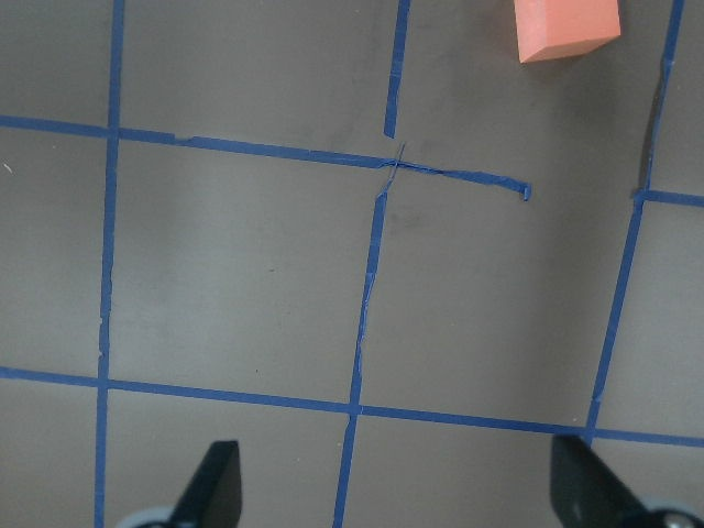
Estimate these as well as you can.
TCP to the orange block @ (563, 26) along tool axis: 25.2cm
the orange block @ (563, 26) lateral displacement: 14.5cm right
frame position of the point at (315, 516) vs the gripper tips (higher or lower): lower
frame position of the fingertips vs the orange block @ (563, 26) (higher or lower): lower
